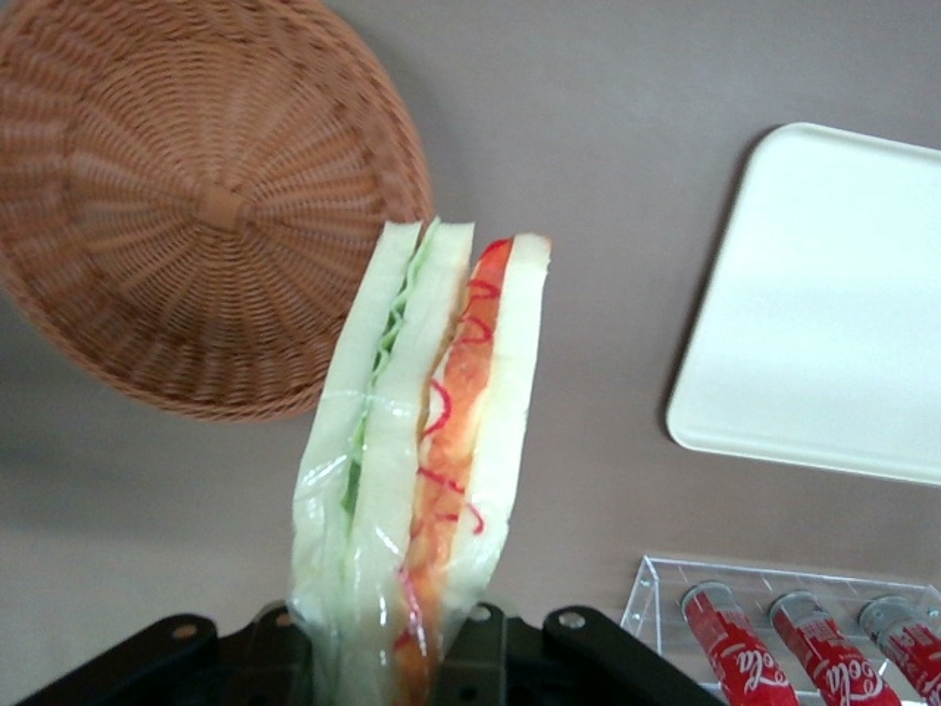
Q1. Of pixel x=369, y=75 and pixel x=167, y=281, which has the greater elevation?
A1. pixel x=369, y=75

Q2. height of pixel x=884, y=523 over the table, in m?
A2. 0.000 m

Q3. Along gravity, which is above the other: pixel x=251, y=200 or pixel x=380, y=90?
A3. pixel x=380, y=90

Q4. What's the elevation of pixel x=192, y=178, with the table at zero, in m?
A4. 0.019 m

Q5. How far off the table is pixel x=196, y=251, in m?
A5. 0.017 m

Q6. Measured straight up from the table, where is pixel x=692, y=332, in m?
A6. 0.000 m

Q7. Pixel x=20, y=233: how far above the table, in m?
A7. 0.043 m

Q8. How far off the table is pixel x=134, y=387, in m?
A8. 0.055 m

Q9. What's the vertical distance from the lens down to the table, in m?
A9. 0.435 m

